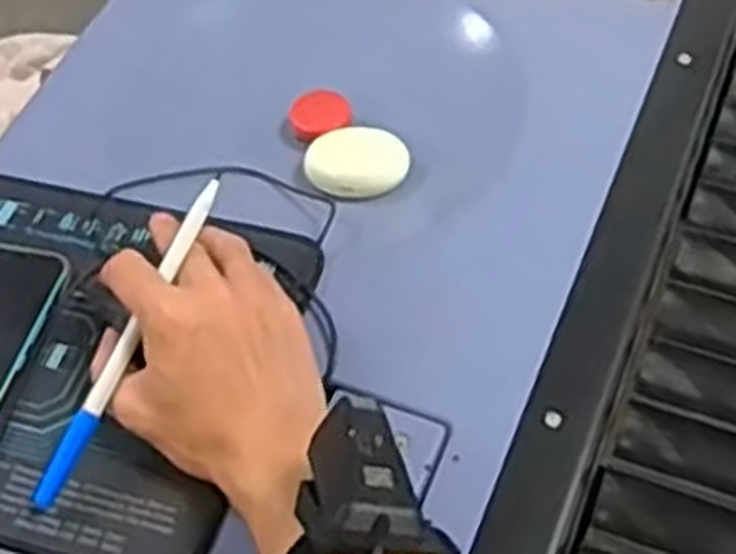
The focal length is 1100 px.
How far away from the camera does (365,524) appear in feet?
1.235

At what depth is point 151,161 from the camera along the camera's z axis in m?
0.682

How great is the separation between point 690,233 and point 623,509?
0.172 meters

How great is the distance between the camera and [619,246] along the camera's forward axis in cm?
60.3

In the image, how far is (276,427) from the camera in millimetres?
494

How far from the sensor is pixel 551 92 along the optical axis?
2.223 ft

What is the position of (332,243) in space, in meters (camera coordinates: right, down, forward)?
(-0.021, -0.019, 0.634)

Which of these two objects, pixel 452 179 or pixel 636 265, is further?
pixel 452 179

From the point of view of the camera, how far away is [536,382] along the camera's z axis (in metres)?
0.554

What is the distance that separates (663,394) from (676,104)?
0.662ft

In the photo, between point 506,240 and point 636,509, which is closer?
point 636,509

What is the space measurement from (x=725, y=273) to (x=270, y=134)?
29.1 centimetres

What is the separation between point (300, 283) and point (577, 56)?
245mm

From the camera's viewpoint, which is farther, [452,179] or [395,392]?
[452,179]

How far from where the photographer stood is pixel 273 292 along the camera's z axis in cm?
54.1

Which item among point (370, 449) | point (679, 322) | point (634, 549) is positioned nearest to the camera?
point (370, 449)

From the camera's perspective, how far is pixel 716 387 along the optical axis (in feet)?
1.829

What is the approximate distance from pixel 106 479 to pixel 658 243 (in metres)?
0.317

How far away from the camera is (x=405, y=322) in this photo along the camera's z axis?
0.588m

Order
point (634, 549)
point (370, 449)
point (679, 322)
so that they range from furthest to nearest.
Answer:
1. point (679, 322)
2. point (634, 549)
3. point (370, 449)

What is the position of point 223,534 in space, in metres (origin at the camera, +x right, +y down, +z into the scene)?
(-0.067, 0.119, 0.516)

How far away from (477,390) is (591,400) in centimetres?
5.7

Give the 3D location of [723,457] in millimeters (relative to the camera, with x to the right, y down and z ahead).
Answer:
(174, 89, 536)
